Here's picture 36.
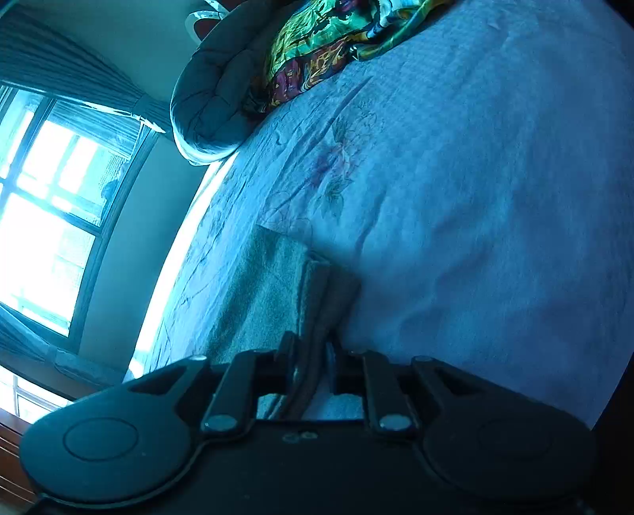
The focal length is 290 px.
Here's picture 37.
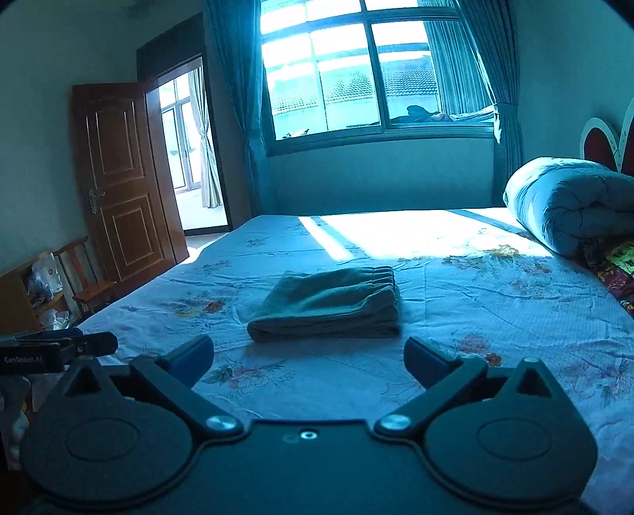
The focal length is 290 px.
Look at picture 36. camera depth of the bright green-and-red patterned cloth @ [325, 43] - 35.5 cm
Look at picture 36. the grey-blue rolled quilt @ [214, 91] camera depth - 63.2 cm
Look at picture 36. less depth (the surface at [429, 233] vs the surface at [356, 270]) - the surface at [429, 233]
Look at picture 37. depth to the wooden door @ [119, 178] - 200.0 cm
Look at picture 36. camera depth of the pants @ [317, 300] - 13.9 cm
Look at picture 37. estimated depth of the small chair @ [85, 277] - 179.1 cm
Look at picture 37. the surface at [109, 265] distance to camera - 197.0 cm
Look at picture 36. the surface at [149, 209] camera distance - 158.0 cm
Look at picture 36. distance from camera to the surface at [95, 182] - 168.0 cm
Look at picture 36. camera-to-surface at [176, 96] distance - 60.7 cm
